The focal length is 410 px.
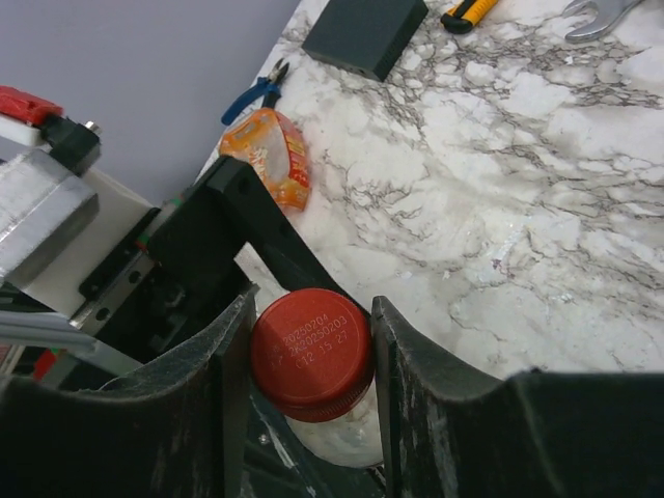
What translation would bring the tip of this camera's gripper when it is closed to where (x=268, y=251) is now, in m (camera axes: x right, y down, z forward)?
(-0.028, -0.020, 0.055)

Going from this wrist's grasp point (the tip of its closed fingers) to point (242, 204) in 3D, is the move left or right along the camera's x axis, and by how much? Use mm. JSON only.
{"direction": "left", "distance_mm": 38}

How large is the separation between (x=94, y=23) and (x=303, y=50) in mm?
287

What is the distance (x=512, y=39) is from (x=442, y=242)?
0.217 meters

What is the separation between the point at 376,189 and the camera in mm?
458

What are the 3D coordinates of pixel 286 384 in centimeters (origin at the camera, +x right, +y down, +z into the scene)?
(-1.4, 3.9, 12.0)

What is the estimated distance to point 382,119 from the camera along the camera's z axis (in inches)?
18.94

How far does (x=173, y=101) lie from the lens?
662 millimetres

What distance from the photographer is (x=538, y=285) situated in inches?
12.97

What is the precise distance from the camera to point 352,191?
479 millimetres

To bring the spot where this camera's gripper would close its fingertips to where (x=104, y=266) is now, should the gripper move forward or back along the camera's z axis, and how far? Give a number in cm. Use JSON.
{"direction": "forward", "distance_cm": 2.5}

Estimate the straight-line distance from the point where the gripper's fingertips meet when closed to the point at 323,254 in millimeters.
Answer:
331

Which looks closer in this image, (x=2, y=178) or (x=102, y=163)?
(x=2, y=178)

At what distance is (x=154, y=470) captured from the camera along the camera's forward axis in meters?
0.063

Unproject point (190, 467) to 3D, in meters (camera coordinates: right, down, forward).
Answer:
(-0.027, 0.040, 0.075)

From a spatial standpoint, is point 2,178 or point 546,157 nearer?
point 2,178

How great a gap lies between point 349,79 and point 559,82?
10.32 inches

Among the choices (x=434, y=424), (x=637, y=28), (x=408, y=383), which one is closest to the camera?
(x=434, y=424)

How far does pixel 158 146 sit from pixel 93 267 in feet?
1.904

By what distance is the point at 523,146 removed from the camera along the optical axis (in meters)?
0.368

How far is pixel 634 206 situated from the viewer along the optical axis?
0.997 feet

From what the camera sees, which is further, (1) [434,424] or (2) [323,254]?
(2) [323,254]

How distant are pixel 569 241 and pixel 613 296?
53 millimetres

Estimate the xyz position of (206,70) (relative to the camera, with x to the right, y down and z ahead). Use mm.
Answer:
(-212, -301, 668)

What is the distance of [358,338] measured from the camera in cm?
12.4

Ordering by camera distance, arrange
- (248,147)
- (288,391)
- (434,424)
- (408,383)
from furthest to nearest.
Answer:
(248,147) → (288,391) → (408,383) → (434,424)

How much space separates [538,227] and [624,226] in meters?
0.060
